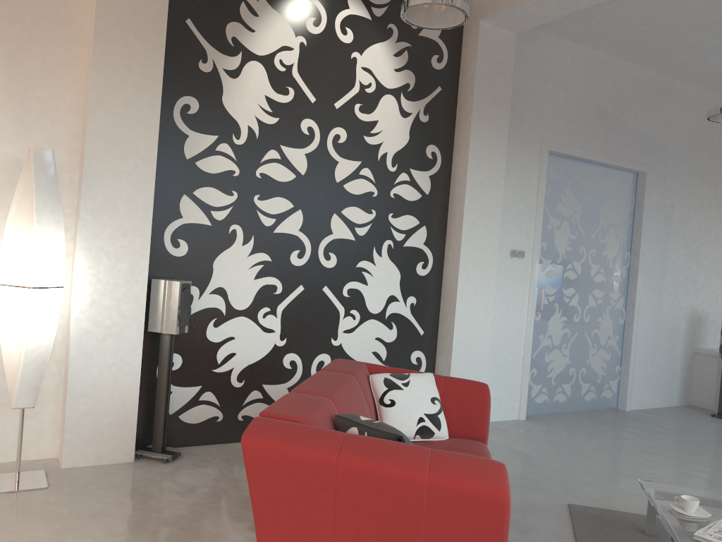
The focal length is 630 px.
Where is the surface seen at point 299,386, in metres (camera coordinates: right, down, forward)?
(-0.28, 0.52, 2.84)

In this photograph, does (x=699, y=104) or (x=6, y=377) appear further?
(x=699, y=104)

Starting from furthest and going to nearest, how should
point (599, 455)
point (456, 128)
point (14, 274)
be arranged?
point (456, 128) → point (599, 455) → point (14, 274)

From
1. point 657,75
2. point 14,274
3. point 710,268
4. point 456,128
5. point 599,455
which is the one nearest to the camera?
point 14,274

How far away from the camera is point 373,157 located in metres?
4.77

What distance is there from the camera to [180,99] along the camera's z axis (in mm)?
4009

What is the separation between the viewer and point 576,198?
6073mm

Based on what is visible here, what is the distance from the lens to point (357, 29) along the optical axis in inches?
183

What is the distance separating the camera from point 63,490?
10.8ft

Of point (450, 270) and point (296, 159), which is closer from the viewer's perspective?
point (296, 159)

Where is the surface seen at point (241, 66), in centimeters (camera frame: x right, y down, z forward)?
(-80, -137, 421)

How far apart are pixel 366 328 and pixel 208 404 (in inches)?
51.7

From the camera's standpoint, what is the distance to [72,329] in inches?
141

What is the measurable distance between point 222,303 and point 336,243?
37.8 inches

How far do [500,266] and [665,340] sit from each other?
8.45 ft

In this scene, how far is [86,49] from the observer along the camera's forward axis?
3716 mm

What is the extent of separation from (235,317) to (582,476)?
2584 millimetres

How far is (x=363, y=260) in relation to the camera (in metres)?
4.78

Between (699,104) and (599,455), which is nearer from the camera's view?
(599,455)

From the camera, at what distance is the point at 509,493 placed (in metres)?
2.03

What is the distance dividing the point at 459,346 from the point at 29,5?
373 cm

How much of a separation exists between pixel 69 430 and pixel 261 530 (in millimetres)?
1950

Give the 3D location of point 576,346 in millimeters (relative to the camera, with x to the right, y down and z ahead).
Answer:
(2132, 750, 6190)
